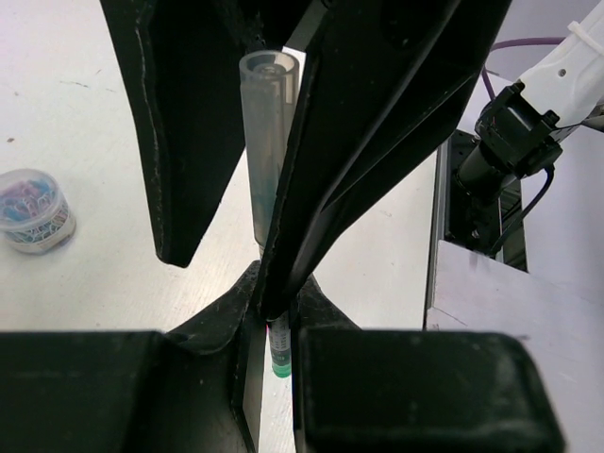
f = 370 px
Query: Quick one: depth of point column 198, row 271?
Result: about 36.4 cm
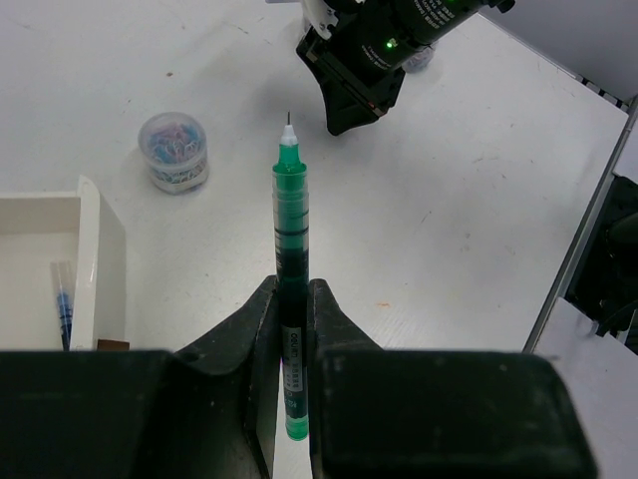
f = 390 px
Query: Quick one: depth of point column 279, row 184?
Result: about 10.4 cm
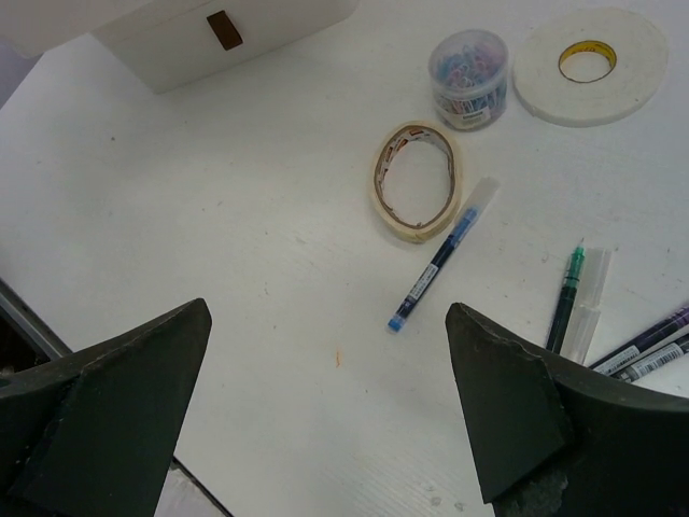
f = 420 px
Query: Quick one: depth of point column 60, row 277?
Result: about 46.1 cm
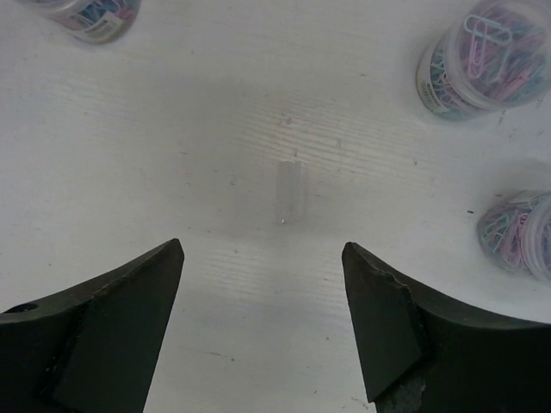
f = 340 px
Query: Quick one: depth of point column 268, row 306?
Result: about 24.6 cm
